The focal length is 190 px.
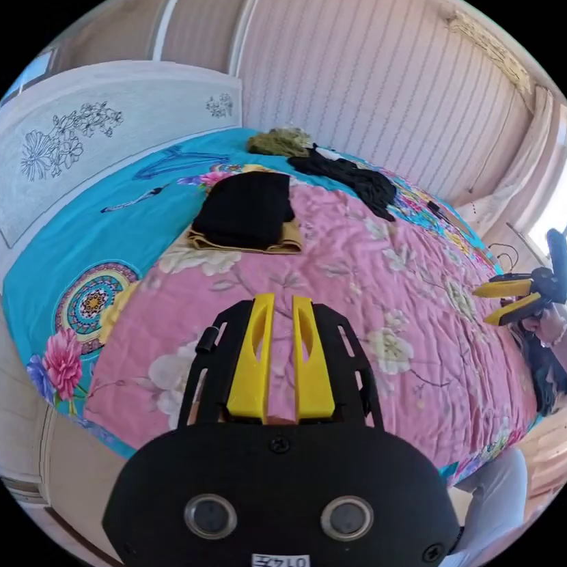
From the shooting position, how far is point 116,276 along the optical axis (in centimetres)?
33.1

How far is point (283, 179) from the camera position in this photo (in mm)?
616

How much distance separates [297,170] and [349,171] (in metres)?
0.390

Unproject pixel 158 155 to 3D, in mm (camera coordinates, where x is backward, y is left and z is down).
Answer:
(-790, 680, -708)

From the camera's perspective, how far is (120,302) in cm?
29.5

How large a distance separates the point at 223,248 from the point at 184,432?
416mm

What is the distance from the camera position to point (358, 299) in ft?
1.307

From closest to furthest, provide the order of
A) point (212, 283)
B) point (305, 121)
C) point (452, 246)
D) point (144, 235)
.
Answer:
1. point (212, 283)
2. point (144, 235)
3. point (452, 246)
4. point (305, 121)

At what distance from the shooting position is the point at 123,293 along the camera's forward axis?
0.311 m

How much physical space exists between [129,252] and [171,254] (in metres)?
0.127

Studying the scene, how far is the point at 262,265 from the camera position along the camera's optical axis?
1.365 ft

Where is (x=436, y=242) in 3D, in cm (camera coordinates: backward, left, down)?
(-74.6, -73.5, -20.7)

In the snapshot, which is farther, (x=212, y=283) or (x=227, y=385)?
(x=212, y=283)

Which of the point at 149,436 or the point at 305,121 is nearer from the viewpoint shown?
the point at 149,436

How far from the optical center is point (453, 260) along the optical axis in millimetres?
694

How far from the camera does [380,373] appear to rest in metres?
0.306

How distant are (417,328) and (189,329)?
0.495 metres

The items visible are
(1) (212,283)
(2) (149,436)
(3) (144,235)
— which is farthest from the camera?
(3) (144,235)

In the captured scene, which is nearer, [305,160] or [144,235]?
[144,235]

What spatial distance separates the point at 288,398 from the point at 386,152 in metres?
2.389

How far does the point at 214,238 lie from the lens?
0.430 meters

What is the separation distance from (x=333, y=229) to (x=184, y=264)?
0.438 metres

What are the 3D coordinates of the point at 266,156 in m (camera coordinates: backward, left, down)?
(-1.045, 0.105, -0.781)
